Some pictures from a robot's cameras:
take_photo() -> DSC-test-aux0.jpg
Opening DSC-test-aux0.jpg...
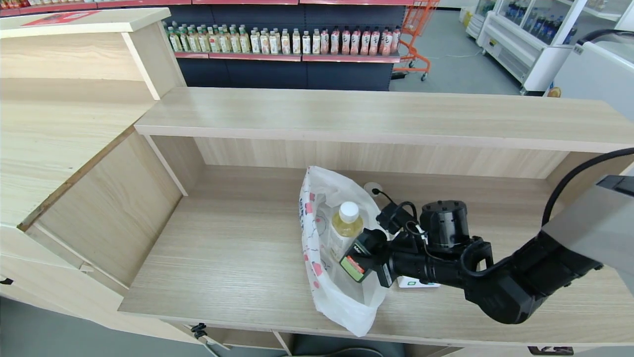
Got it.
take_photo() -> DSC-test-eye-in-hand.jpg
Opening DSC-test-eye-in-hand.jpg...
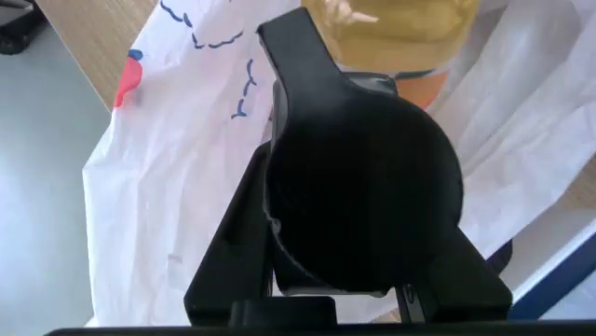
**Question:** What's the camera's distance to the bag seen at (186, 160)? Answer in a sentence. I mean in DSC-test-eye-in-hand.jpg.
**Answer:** The bag seen at (186, 160) sits about 6.9 inches away.

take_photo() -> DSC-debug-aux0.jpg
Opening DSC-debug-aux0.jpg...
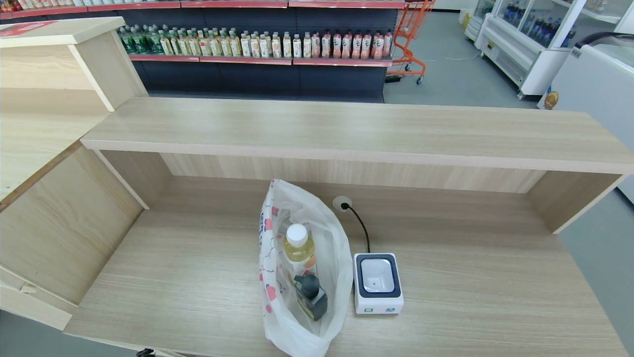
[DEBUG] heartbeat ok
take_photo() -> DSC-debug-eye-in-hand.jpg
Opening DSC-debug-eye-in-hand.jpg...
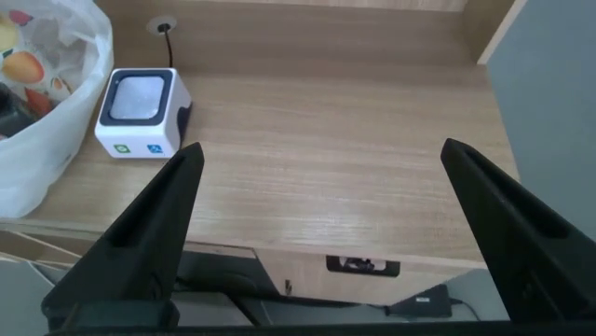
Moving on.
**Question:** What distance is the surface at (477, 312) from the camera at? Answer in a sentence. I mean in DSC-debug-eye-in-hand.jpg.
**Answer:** The surface at (477, 312) sits about 37.2 inches away.

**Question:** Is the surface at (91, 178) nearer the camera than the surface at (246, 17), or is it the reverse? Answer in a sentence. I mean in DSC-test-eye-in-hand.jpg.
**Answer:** It looks like the surface at (91, 178) is nearer.

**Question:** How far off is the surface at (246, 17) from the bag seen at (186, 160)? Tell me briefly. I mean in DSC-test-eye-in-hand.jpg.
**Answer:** About 3.4 inches.

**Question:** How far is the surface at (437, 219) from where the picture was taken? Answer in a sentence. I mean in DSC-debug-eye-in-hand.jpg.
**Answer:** That's 15.0 inches.

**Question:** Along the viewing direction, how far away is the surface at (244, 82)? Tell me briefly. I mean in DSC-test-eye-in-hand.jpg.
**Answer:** About 7.6 inches from the camera.

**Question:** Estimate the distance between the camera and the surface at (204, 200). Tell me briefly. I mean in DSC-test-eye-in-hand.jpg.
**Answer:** About 7.4 inches.

